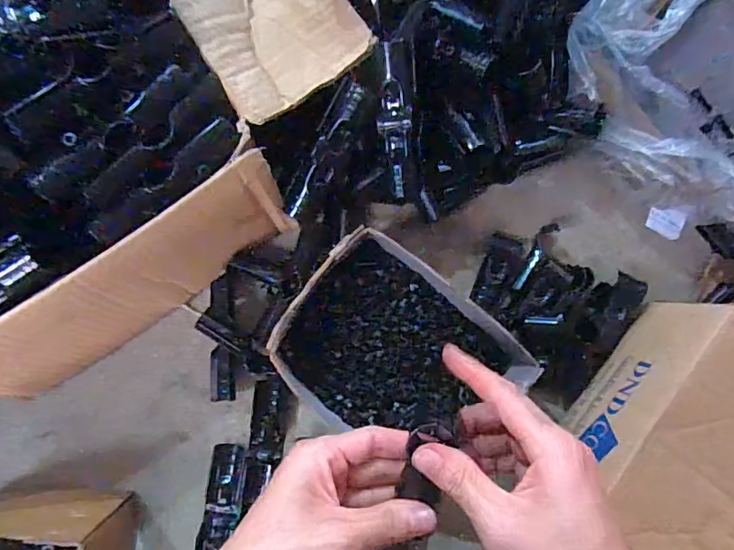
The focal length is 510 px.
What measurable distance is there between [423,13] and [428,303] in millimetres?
259

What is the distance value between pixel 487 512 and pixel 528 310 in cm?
28.7

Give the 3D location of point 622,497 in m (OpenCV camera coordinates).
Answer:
(0.203, 0.177, 0.390)

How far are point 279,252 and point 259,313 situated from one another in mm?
63

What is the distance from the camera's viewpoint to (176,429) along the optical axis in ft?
1.694

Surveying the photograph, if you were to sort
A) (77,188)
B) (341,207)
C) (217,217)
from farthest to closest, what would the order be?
(341,207) > (217,217) > (77,188)

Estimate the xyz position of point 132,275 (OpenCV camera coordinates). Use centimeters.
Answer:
(-19.3, 0.0, 43.8)

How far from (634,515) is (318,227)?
0.364 meters

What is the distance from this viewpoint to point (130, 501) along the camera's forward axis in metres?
0.473

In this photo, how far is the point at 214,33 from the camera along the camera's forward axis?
0.408 metres

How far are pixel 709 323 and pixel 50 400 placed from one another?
1.943 ft

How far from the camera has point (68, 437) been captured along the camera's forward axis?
502 mm

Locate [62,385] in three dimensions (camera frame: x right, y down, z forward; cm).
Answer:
(-28.5, 10.4, 50.0)

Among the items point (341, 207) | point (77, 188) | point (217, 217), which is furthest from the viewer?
point (341, 207)

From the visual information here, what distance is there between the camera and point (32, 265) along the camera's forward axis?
0.384 meters

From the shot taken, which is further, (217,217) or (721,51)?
(721,51)

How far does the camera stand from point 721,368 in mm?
391

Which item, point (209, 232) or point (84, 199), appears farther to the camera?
point (209, 232)

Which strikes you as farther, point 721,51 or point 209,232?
point 721,51

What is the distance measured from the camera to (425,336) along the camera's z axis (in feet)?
1.627

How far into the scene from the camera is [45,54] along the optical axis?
0.355m

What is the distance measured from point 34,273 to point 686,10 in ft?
1.913

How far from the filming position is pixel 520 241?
535 mm
